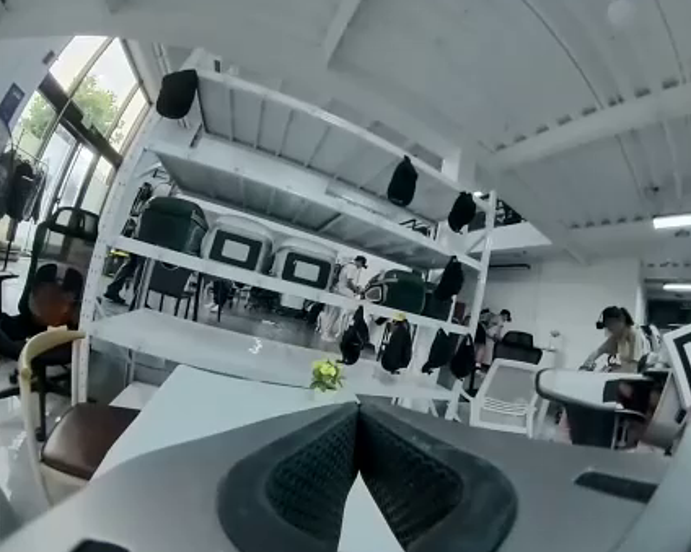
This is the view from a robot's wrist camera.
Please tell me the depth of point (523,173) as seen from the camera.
Approx. 2334mm.

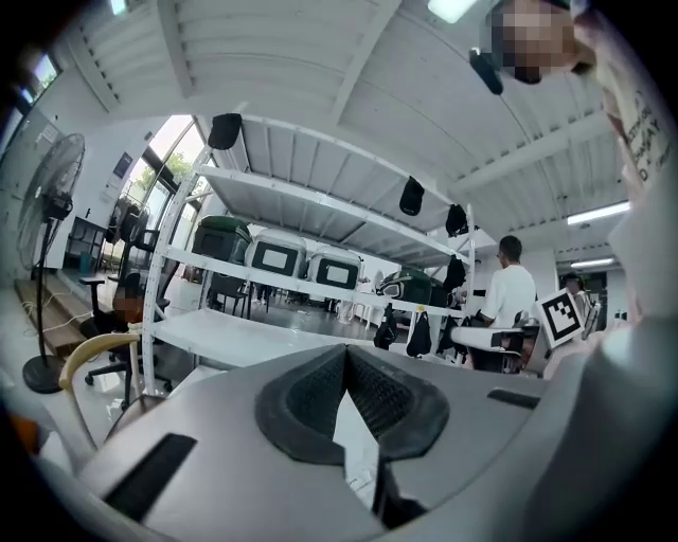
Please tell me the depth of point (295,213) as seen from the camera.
Approx. 950mm.

